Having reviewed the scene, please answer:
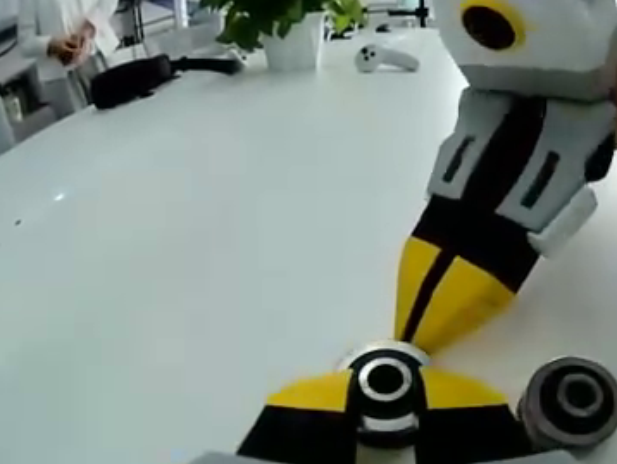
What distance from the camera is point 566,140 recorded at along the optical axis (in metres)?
0.111

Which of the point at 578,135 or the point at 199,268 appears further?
the point at 199,268

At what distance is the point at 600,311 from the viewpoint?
0.141m

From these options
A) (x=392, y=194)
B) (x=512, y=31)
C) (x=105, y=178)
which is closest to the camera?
(x=512, y=31)

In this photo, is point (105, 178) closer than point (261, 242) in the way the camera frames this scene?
No

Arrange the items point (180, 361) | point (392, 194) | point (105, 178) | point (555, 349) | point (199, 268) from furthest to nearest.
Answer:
point (105, 178) > point (392, 194) > point (199, 268) > point (180, 361) > point (555, 349)

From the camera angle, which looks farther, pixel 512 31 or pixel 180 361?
pixel 180 361

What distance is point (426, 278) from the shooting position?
5.65 inches

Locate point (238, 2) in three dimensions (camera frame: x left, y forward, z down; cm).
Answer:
(17.2, 64.0, -46.1)

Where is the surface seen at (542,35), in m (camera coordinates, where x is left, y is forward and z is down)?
(-0.079, 0.095, -0.070)

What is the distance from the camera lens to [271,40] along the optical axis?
2.337 ft

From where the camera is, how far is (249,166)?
34.5 cm

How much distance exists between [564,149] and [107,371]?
24.2 centimetres

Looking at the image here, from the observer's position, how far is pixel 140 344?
0.181 meters

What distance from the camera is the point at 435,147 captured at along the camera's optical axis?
328 mm

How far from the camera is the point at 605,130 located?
0.323 feet

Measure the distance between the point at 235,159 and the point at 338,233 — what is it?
0.175m

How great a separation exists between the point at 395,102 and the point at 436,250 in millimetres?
375

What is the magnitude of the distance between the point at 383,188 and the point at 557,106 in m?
0.165

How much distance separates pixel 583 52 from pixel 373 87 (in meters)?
0.490

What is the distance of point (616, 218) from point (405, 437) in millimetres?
223

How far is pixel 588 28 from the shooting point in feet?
0.270

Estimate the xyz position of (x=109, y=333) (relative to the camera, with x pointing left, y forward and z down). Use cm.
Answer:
(12.3, 18.9, 6.1)
